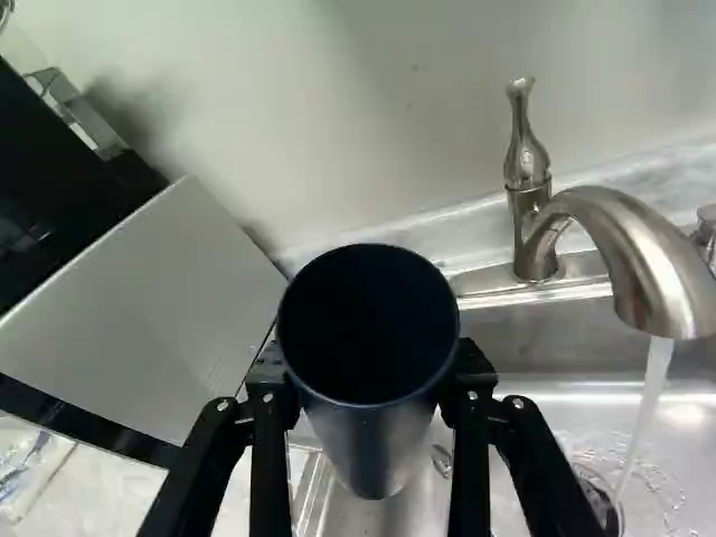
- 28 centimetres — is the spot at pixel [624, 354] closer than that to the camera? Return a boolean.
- False
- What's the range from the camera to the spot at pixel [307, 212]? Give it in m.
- Roughly 0.543 metres
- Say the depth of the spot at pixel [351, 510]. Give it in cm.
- Roughly 32.4 centimetres
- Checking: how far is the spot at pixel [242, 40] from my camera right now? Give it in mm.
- Roughly 356 millimetres
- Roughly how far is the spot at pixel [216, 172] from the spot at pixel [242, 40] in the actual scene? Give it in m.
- Roughly 0.236 metres
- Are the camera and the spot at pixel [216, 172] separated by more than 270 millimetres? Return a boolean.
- True
